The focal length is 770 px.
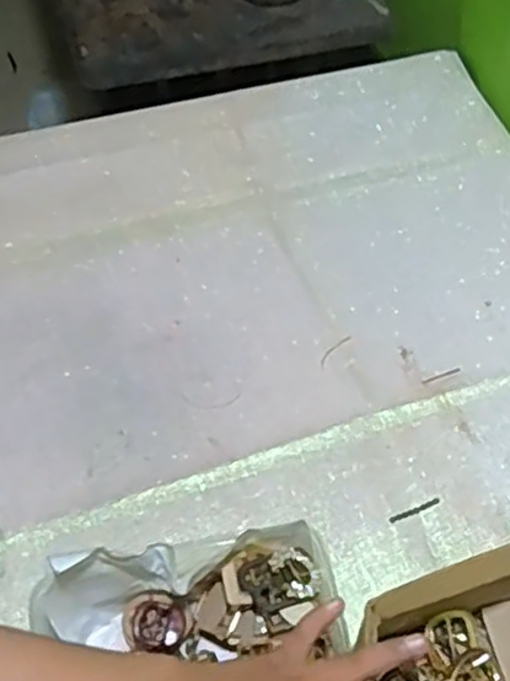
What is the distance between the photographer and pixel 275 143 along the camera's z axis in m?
0.815

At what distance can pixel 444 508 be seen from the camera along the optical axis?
0.588 metres

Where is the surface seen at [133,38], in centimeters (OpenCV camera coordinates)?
(-14.1, -35.1, 93.5)

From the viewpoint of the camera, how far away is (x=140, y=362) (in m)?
0.673

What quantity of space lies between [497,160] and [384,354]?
27.5 centimetres

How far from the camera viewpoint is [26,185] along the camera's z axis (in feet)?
2.600

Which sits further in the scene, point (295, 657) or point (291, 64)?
point (291, 64)

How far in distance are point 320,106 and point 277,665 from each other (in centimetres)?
61.0

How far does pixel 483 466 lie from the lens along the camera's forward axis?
0.609m

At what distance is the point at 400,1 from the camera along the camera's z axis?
0.941 meters

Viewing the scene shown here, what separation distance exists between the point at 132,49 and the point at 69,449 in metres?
0.513

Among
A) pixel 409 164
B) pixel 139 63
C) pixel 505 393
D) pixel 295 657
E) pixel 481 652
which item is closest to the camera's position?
pixel 295 657

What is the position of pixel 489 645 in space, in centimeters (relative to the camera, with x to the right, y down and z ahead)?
(16.4, 21.3, 51.5)

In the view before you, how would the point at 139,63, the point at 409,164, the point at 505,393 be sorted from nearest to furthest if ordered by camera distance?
the point at 505,393, the point at 409,164, the point at 139,63

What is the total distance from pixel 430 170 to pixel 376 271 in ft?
0.492

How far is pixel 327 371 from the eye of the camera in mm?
662

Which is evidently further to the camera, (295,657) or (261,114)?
(261,114)

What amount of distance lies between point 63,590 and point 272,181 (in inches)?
18.02

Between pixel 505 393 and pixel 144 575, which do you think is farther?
pixel 505 393

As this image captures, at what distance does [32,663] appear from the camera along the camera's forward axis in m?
0.369

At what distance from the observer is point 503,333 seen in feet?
2.224

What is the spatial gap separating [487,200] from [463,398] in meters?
0.230

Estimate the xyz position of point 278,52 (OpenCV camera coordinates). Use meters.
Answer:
(0.029, -0.340, 0.934)
